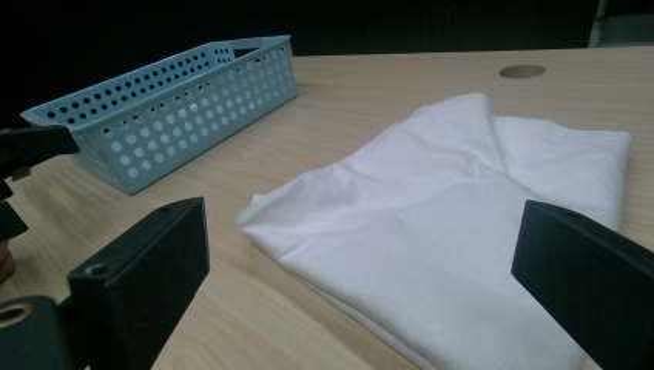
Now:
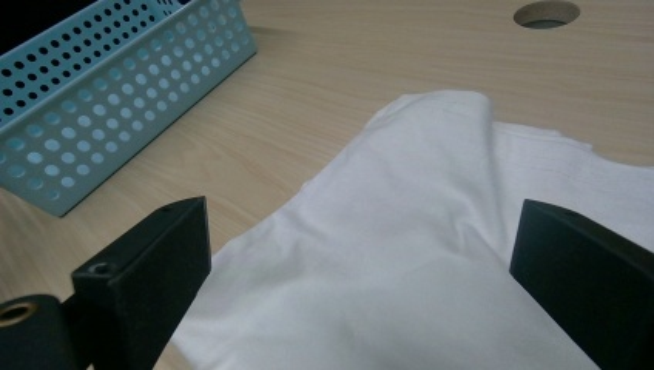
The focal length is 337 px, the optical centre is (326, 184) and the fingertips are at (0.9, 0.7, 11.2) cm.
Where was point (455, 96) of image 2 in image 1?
[465, 97]
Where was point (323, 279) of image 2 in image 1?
[373, 202]
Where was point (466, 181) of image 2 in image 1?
[477, 140]
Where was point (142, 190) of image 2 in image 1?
[206, 175]
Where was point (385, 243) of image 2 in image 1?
[420, 178]
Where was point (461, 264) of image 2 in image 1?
[478, 183]
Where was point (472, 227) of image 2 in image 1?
[484, 164]
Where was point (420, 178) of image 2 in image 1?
[443, 141]
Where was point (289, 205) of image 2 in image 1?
[344, 161]
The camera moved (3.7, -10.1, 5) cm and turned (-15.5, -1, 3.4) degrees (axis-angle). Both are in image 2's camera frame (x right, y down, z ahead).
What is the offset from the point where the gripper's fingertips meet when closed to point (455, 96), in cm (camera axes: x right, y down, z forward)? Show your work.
In image 1: (465, 97)
Lens distortion: small
Without the rotation = (465, 97) rotated by (15.5, 1, -3.4) degrees = (480, -21)
Shift in y = -21 - 96 = -117 px
Pixels from centre = -21 - 184 = -205 px
Depth = (focal length * move down - pixels from centre * move ahead) / shift = (337 * (-10.1) - (-205) * 5) / (-117) = (-3403.7 - (-1025)) / (-117) = -2378.7 / (-117) = 20.3 cm
Right of the camera = (x - centre x) * depth / focal length = (455 - 326) * 20.3 / 337 = 7.8 cm
Down from the camera = (y - centre y) * depth / focal length = (96 - 184) * 20.3 / 337 = -5.3 cm
Offset = (right, down, depth) - fingertips = (7.8, -5.3, 20.3) - (0.9, 0.7, 11.2) = (6.9, -6.0, 9.1) cm
Would closing now pinch that exact spot? no
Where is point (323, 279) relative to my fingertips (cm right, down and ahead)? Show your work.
In image 1: (373, 202)
Lens distortion: small
Without the rotation = (373, 202) rotated by (15.5, 1, -3.4) degrees = (378, 106)
Shift in y = 106 - 279 = -173 px
Pixels from centre = 106 - 184 = -78 px
Depth = (focal length * move down - pixels from centre * move ahead) / shift = (337 * (-10.1) - (-78) * 5) / (-173) = (-3403.7 - (-390)) / (-173) = -3013.7 / (-173) = 17.4 cm
Right of the camera = (x - centre x) * depth / focal length = (323 - 326) * 17.4 / 337 = -0.2 cm
Down from the camera = (y - centre y) * depth / focal length = (279 - 184) * 17.4 / 337 = 4.9 cm
Offset = (right, down, depth) - fingertips = (-0.2, 4.9, 17.4) - (0.9, 0.7, 11.2) = (-1.1, 4.2, 6.2) cm
Would closing now pinch that exact spot? no
